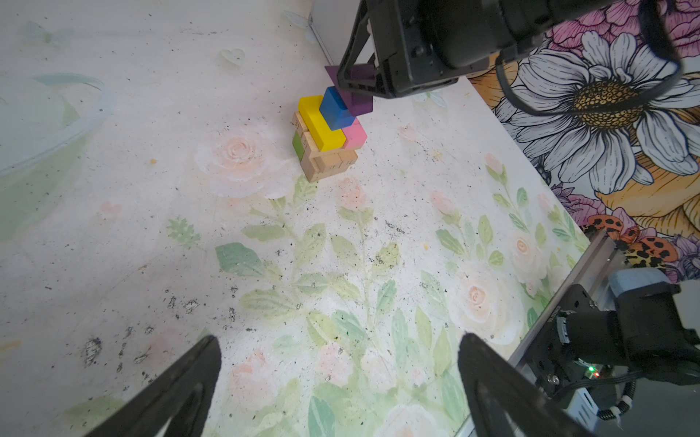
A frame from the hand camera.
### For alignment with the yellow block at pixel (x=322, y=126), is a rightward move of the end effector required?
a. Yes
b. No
b. No

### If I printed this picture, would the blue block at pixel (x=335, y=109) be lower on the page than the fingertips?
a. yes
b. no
b. no

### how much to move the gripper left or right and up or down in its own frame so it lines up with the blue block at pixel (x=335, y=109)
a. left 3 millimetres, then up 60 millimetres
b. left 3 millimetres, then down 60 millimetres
a. left 3 millimetres, then up 60 millimetres

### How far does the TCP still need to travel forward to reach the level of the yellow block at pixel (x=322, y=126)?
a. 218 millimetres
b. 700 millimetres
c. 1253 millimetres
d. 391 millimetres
a. 218 millimetres

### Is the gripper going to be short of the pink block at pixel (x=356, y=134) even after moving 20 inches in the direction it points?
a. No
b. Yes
a. No

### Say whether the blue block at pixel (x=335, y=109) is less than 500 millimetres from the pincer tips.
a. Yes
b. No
a. Yes

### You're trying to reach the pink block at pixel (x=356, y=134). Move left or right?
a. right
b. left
a. right

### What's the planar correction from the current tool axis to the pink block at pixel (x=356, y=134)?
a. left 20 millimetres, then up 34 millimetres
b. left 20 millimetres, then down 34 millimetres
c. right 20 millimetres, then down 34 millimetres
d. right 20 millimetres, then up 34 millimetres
d. right 20 millimetres, then up 34 millimetres

